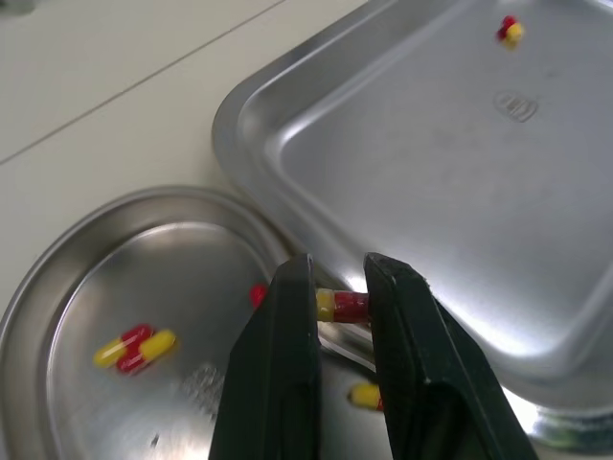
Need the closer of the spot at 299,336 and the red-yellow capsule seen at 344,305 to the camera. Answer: spot at 299,336
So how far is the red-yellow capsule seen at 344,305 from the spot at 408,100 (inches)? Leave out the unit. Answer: 6.2
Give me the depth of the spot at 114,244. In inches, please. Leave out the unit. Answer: 6.1
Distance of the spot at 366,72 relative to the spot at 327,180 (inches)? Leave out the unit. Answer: 3.2
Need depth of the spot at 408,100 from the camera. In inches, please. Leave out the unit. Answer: 8.4
